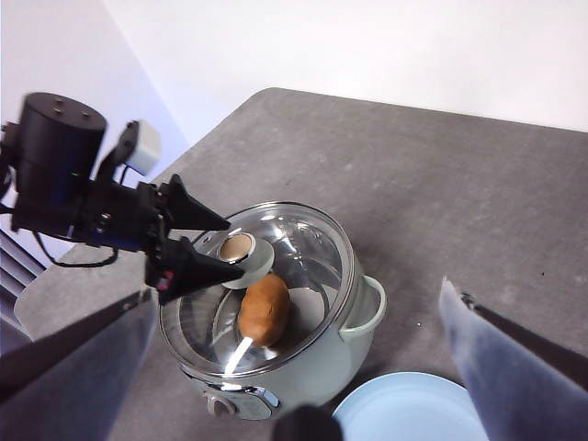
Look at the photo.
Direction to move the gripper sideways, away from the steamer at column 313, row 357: left.
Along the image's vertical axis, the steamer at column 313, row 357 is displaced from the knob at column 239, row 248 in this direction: down.
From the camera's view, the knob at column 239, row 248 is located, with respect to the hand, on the left.
